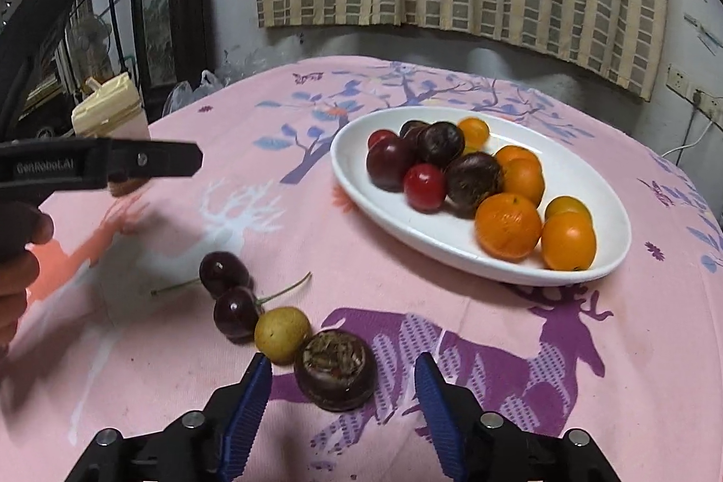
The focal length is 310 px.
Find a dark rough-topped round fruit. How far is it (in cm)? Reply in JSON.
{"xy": [335, 368], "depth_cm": 12.8}
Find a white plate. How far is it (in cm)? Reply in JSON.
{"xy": [349, 150], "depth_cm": 24.2}
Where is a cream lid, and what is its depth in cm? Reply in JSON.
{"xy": [114, 102], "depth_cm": 20.5}
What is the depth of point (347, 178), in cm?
20.3
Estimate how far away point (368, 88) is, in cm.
41.8
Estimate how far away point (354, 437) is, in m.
0.126
